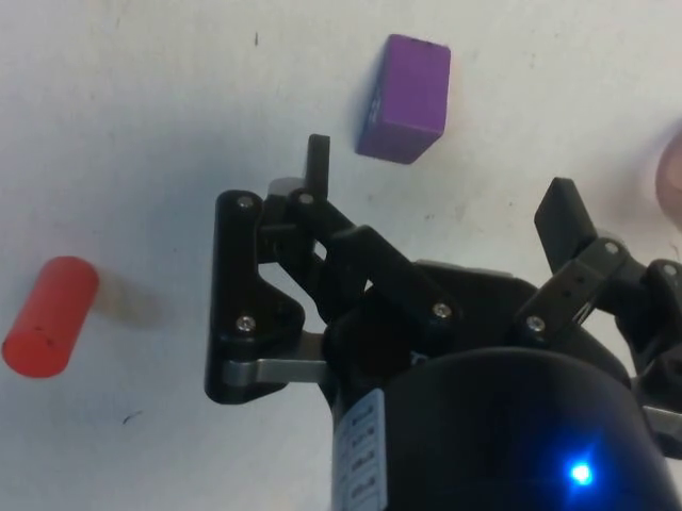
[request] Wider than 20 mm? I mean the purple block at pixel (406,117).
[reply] Yes
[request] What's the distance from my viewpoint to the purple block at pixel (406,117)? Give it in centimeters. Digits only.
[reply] 27.7
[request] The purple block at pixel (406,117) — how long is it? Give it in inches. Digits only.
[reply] 2.2
